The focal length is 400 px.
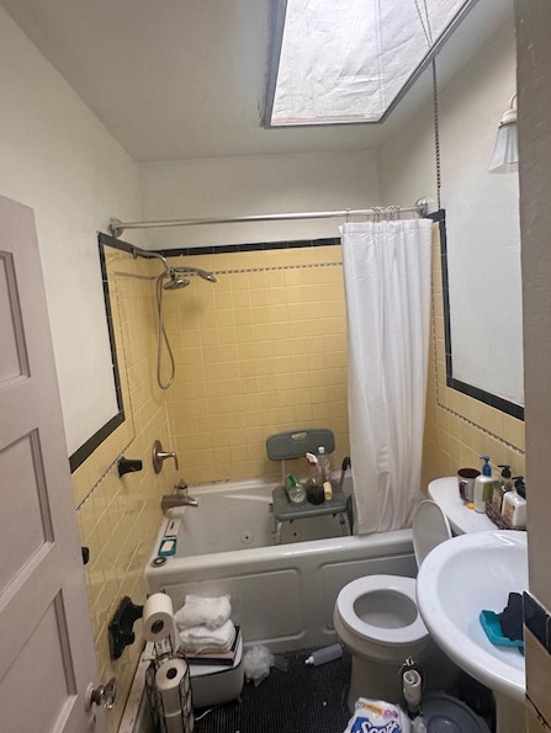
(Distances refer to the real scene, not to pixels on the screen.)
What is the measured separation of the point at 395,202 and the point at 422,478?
5.19ft

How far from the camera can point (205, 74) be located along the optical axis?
1.39 m

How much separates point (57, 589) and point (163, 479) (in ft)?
4.99

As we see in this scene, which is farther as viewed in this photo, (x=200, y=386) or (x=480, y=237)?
(x=200, y=386)

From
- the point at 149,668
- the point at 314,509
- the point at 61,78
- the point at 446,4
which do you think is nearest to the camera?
the point at 446,4

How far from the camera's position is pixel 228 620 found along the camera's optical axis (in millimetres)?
1812

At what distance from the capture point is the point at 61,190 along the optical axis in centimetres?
133

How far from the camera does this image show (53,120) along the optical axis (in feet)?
4.21

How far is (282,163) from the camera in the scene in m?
2.32

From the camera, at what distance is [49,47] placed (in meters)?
1.18

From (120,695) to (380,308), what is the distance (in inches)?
73.4

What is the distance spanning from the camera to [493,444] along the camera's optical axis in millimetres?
1547

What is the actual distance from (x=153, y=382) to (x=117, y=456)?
712 mm

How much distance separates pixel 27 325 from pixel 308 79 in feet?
4.59

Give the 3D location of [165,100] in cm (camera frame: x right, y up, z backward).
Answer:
(-46, 113, -157)

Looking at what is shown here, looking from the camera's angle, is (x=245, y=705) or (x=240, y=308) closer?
(x=245, y=705)

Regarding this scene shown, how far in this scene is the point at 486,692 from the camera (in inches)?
58.7

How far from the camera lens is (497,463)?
1530 mm

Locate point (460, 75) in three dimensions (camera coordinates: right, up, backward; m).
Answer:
(0.72, 1.14, -1.42)

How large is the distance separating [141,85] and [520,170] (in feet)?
4.87

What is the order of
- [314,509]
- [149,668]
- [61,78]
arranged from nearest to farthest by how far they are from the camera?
1. [61,78]
2. [149,668]
3. [314,509]

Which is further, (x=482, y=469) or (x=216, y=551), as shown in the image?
(x=216, y=551)

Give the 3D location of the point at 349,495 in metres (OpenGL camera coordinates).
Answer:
(0.45, -0.75, -2.42)
